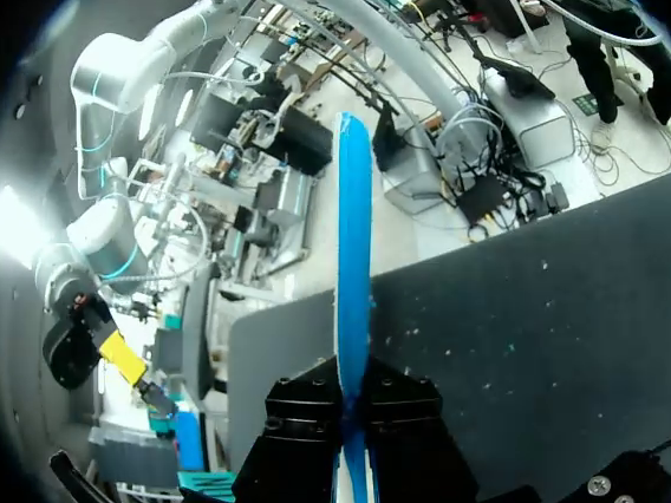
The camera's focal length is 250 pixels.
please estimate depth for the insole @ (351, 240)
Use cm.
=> 7.5 cm
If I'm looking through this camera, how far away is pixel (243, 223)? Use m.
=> 2.290 m
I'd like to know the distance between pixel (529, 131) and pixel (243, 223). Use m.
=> 2.295 m
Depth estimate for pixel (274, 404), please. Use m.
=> 0.065 m
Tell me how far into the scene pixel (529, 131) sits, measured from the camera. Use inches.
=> 21.3 in
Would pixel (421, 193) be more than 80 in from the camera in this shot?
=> no
